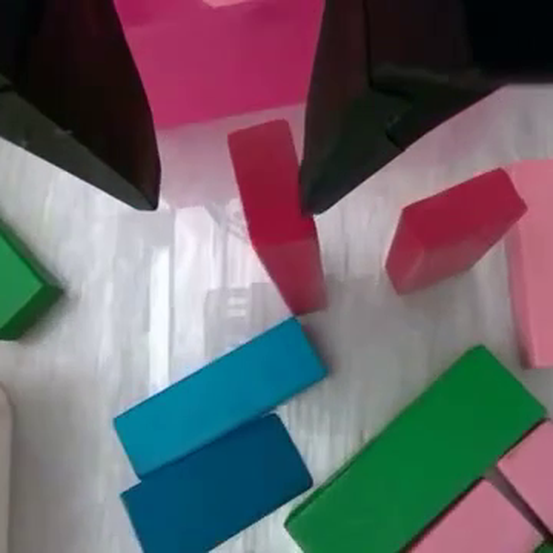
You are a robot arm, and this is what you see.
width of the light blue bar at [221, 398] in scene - 2.4 cm
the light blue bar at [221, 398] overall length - 7.5 cm
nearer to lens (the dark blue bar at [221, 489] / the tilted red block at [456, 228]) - the tilted red block
